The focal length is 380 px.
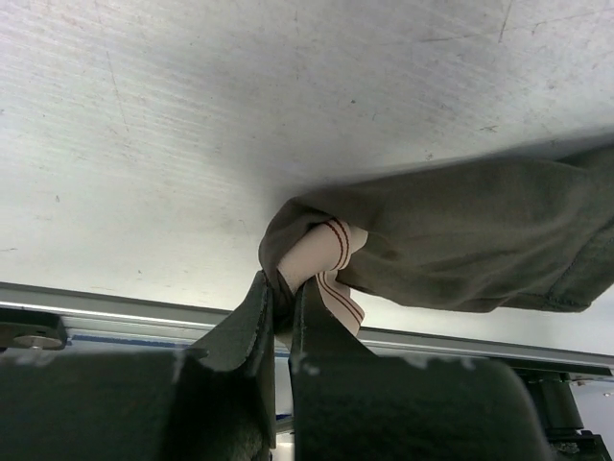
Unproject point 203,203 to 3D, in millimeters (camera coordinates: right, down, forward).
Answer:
(-40, -13, 150)

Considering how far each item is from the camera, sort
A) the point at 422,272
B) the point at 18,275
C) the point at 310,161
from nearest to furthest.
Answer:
the point at 310,161 → the point at 422,272 → the point at 18,275

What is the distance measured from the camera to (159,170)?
133 mm

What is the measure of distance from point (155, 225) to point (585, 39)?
6.25 inches

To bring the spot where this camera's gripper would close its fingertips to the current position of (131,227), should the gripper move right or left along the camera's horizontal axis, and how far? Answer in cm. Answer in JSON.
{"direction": "left", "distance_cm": 7.1}

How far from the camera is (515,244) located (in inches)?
6.04

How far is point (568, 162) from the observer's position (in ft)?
0.427

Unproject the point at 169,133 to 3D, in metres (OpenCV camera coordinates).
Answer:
(-0.043, -0.032, 0.118)

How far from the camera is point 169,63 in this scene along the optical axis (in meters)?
0.098

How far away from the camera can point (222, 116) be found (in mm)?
113

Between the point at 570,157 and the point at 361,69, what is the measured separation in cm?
8.5

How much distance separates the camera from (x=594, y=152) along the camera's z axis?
0.417ft

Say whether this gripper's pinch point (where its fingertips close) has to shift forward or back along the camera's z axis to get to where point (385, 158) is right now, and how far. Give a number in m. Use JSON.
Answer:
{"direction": "back", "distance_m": 0.019}

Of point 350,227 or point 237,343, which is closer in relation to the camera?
point 237,343

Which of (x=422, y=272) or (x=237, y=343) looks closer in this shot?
(x=237, y=343)

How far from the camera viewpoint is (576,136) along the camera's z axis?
0.123 meters

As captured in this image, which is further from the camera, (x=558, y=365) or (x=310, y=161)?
(x=558, y=365)

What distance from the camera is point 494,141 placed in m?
0.124

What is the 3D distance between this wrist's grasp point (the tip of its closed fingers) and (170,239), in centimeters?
6.4

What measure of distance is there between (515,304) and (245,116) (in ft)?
0.596

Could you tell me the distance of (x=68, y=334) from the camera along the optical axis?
0.978ft

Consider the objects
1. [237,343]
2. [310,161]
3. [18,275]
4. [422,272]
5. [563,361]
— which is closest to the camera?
[237,343]

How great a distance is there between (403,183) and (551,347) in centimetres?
32.4

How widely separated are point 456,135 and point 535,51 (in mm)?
31

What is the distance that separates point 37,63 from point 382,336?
0.892ft

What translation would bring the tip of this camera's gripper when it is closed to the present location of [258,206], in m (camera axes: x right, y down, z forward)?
(-0.014, -0.029, 0.004)

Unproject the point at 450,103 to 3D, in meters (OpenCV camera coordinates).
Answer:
(0.043, -0.039, 0.110)
